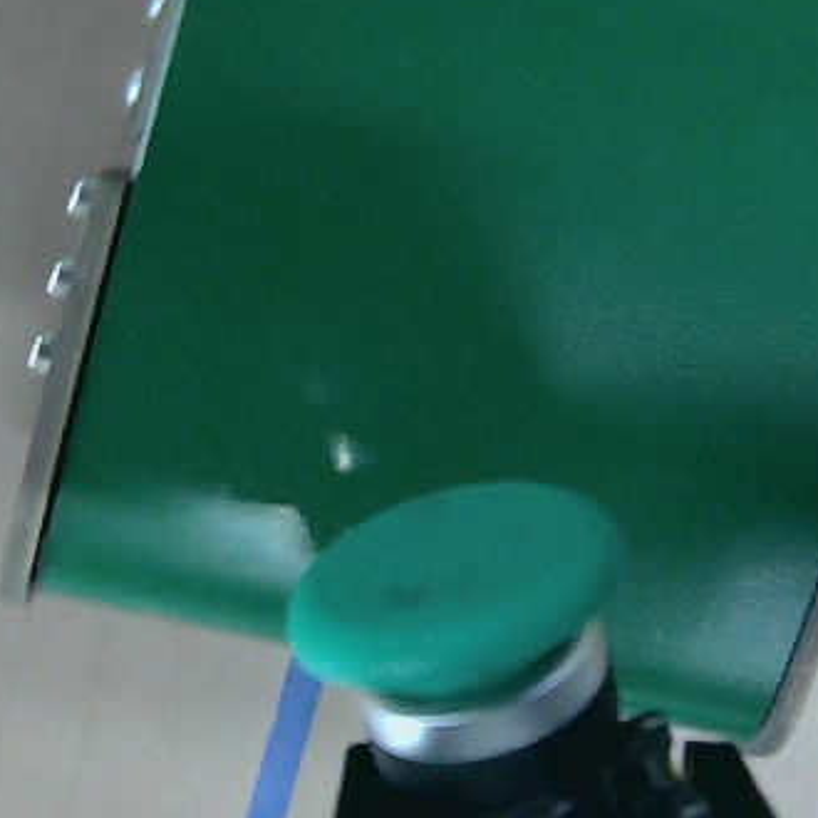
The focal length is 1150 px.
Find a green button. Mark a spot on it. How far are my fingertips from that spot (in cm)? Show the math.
Where the fingertips would meet: pixel (553, 800), depth ≈ 16.0 cm
Green button: pixel (435, 606), depth ≈ 14.1 cm
Forward = object depth - fingertip depth = 14.1 - 16.0 = -1.9 cm
Right of the fingertips ≈ -1.6 cm
Down from the fingertips ≈ -3.1 cm
Straight-line distance = √(forward² + right² + down²) = √((-1.9)² + (-1.6)² + (-3.1)²) = 4.0 cm
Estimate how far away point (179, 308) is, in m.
0.204
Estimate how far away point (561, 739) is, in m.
0.136
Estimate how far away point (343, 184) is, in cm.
20.4
